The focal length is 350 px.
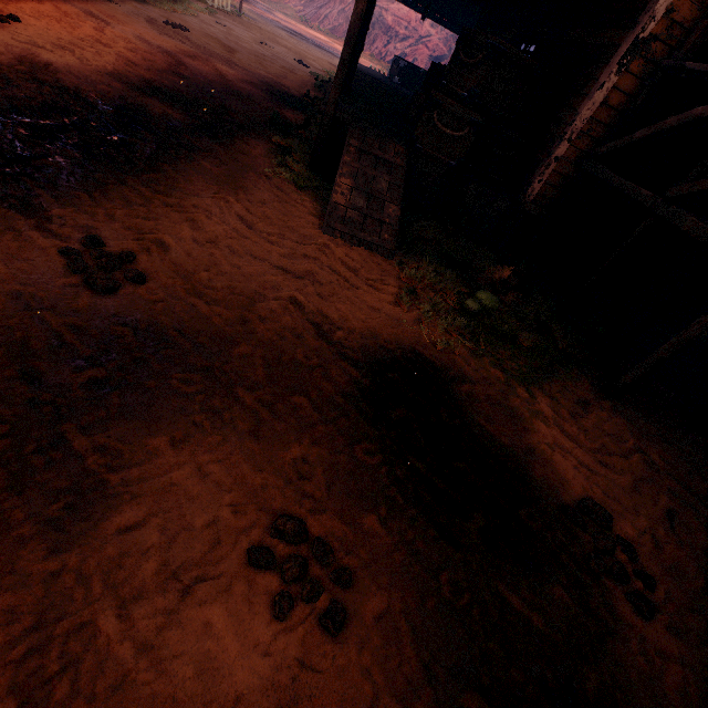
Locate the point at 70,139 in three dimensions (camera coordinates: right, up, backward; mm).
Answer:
(-3372, 2544, -4207)

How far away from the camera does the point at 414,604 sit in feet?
6.67

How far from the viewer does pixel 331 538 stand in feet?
6.91

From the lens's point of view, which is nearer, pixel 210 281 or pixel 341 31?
pixel 210 281

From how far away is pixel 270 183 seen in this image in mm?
5445

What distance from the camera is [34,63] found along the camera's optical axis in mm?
5348

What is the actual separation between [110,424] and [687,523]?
5002 millimetres

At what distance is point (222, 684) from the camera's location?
153 cm

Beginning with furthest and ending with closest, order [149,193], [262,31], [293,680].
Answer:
[262,31] → [149,193] → [293,680]

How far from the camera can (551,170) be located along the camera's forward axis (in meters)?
6.26

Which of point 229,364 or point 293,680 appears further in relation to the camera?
point 229,364

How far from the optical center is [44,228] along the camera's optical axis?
304 centimetres

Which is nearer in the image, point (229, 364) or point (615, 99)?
point (229, 364)

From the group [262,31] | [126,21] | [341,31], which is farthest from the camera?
[341,31]

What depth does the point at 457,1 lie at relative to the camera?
1293 centimetres

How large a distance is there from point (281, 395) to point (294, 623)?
4.67 ft

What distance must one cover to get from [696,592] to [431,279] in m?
3.95

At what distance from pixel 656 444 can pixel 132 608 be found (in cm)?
531

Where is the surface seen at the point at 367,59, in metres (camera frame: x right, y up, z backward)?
(1.42, 30.29, -36.38)

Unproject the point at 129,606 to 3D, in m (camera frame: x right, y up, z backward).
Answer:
(-1.01, -1.14, -1.59)

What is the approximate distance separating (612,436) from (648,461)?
0.41m

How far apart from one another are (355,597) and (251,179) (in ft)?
17.7

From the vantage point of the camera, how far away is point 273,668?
1.62 m
